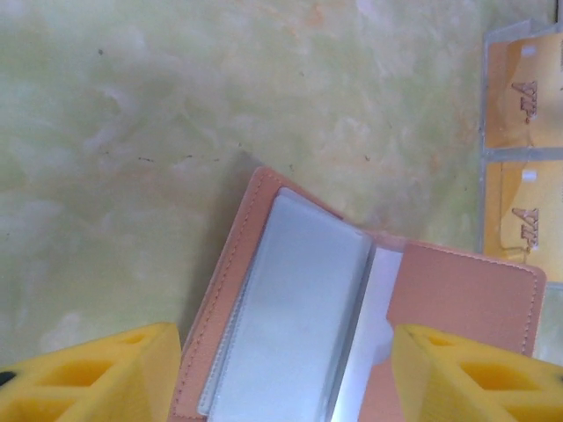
Comparing point (219, 40) with point (435, 130), the nearer to the camera is point (219, 40).
Looking through the camera, point (208, 254) is about 143 mm away.
The depth of point (162, 171) is 134 mm.
Taking depth into account, point (435, 130) and point (370, 104) are 64 mm apart.
Between point (208, 254) and point (219, 40), the distance is 92 mm.
From point (162, 171) to point (364, 251) it is 105 mm.
Between point (370, 104) and point (83, 163), the one closer to the camera is point (83, 163).
Looking through the camera, point (364, 251) is about 176 mm away.
